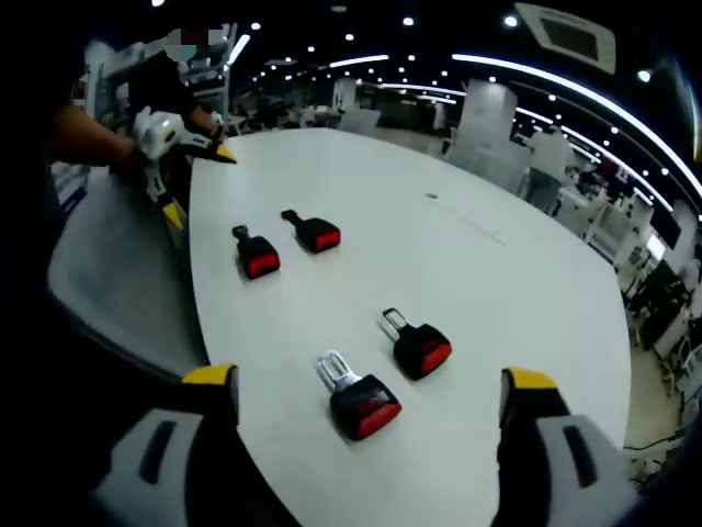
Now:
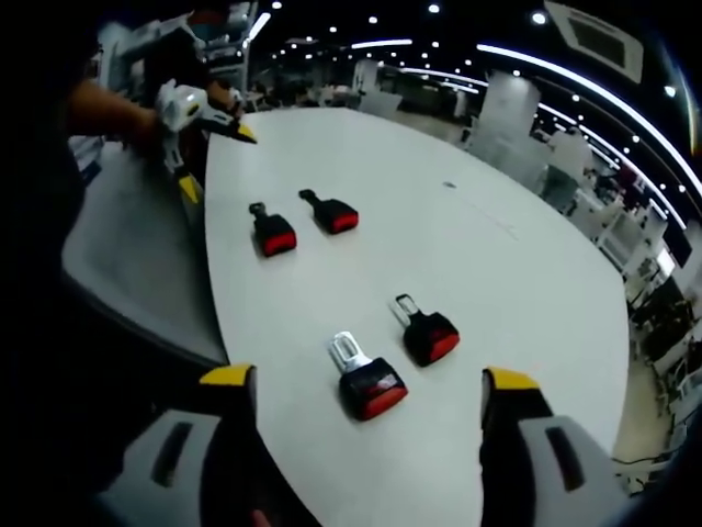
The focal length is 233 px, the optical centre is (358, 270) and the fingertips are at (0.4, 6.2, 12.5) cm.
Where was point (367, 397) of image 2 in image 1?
[359, 416]
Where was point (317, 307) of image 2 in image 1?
[303, 327]
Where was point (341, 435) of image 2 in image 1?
[335, 456]
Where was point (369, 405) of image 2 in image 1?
[361, 424]
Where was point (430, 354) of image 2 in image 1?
[422, 367]
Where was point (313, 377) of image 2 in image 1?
[303, 396]
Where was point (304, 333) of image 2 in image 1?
[292, 351]
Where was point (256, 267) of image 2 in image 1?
[240, 290]
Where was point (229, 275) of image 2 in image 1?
[214, 297]
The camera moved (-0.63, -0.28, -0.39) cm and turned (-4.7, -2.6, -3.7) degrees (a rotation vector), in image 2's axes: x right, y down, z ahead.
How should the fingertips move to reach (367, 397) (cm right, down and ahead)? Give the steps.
Match in image 1: (359, 416)
Lens distortion: too large to triangulate
Estimated depth ≈ 17.1 cm
Right of the camera ≈ 0.7 cm
Down from the camera ≈ 10.5 cm
Offset = (right, down, depth) - fingertips = (0.7, 10.5, 17.1) - (0.4, 6.2, 12.5) = (0.3, 4.3, 4.6) cm
If I closed now, would that point be between the fingertips? no
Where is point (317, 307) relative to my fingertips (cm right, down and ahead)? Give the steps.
Match in image 1: (303, 327)
Lens distortion: small
Corrected for the turn = (303, 327) rotated by (4.7, 2.6, 3.7) degrees = (312, 303)
Disparity in x = 312 - 317 = -5 px, too small to triangulate
Estimated depth ≈ 26.0 cm
Right of the camera ≈ -4.7 cm
Down from the camera ≈ 4.3 cm
Offset = (right, down, depth) - fingertips = (-4.7, 4.3, 26.0) - (0.4, 6.2, 12.5) = (-5.1, -1.9, 13.5) cm
If I closed now, would that point be between the fingertips? no
